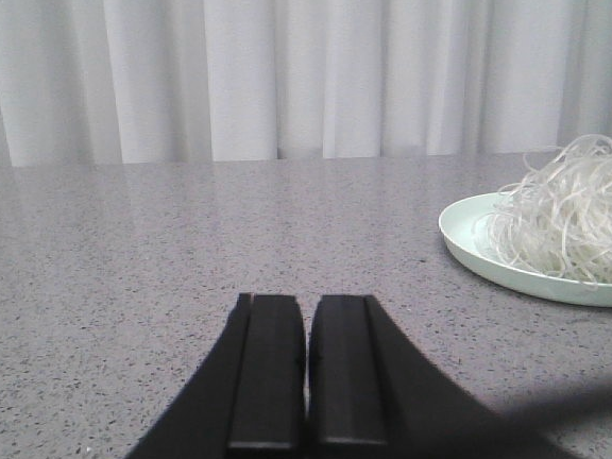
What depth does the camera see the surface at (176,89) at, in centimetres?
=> 72.5
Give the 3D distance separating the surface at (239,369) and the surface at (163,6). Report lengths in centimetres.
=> 69.2
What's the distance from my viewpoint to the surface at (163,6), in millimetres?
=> 677
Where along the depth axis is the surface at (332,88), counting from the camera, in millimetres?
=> 687
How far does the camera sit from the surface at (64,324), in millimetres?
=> 330
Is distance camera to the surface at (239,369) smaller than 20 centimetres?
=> yes
